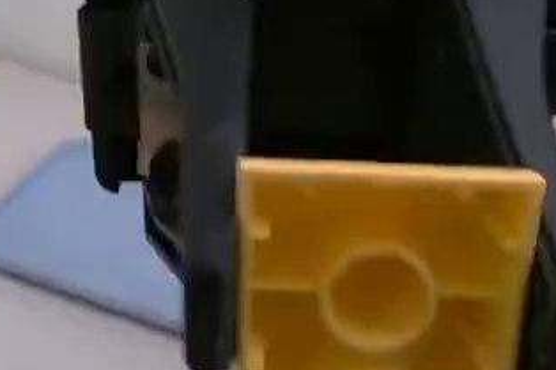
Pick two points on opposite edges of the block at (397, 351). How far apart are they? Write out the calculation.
Real size: about 2.8 cm
Opposite edges: (240, 347), (514, 355)
Apparent size = sqrt((514 - 240)^2 + (355 - 347)^2) = 274 px
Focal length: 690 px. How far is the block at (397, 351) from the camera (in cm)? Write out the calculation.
Distance = focal length * real size / apparent size = 690 * 2.8 / 274 = 7.1 cm
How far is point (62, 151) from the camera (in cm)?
74.7
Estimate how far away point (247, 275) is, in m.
0.065
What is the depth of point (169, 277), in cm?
60.4
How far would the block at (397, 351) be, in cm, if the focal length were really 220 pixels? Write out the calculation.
Distance = focal length * real size / apparent size = 220 * 2.8 / 274 = 2.2 cm
